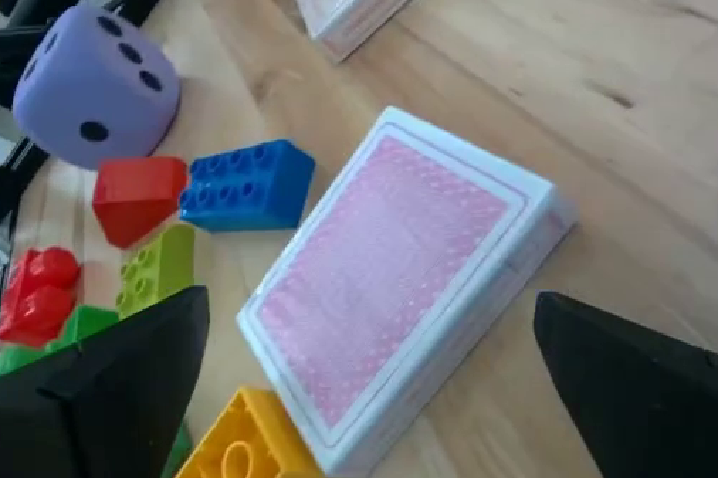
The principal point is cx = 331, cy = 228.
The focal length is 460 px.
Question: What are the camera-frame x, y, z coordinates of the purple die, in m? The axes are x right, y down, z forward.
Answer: (-0.144, -0.076, 0.282)

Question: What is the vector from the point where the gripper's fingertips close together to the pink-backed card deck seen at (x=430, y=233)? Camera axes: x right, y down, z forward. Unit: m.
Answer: (0.016, -0.017, 0.011)

